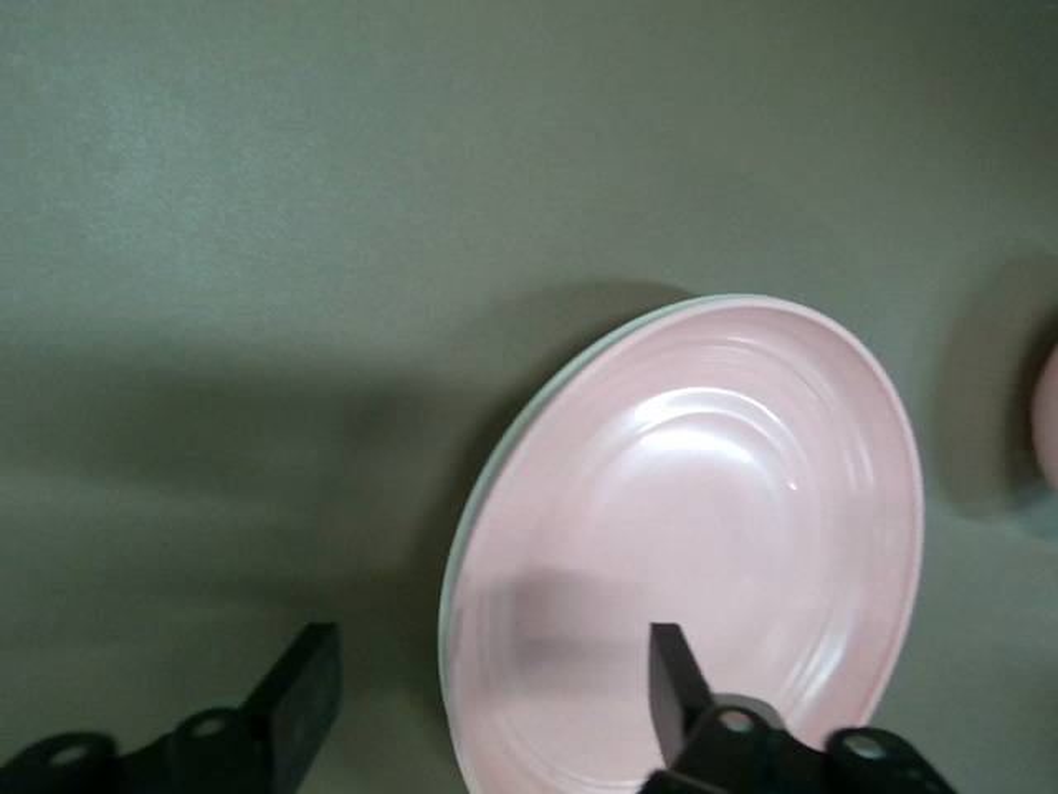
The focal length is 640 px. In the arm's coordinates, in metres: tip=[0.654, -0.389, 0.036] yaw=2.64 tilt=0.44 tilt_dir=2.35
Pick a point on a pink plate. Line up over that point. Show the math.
Pink plate: at (711, 475)
Spot straight below the gripper: (464, 603)
Offset right in the picture ≈ 0.098 m
Offset up in the picture ≈ 0.021 m
Picture right, in the arm's axes = (cos(yaw), sin(yaw)) = (cos(2.64), sin(2.64)) = (-0.877, 0.481)
Picture up, in the arm's axes = (-sin(yaw), cos(yaw)) = (-0.481, -0.877)
Move = offset right · picture right + offset up · picture up = 0.098 · (-0.877, 0.481) + 0.021 · (-0.481, -0.877) = (-0.096, 0.029) m
New position = tip + move = (0.654, -0.389) + (-0.096, 0.029) = (0.558, -0.360) m
Distance to move = √((-0.096)² + 0.029²) = 0.100 m
Already lined up (within 0.02 m)? 0.100 ≥ 0.02, so no
